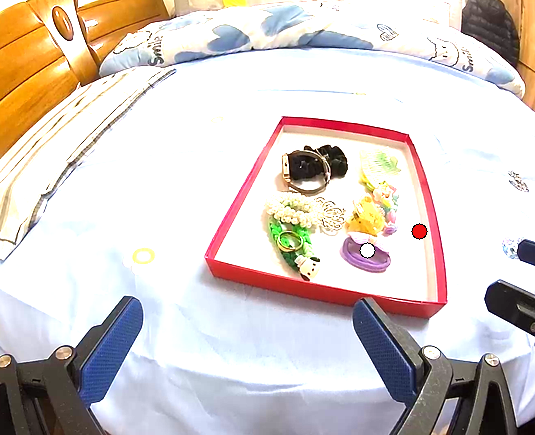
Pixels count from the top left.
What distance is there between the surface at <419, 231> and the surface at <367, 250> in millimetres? Best guess: 82 millimeters.
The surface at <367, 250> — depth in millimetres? About 225 millimeters from the camera.
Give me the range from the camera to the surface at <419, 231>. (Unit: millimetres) The depth is 247 millimeters.
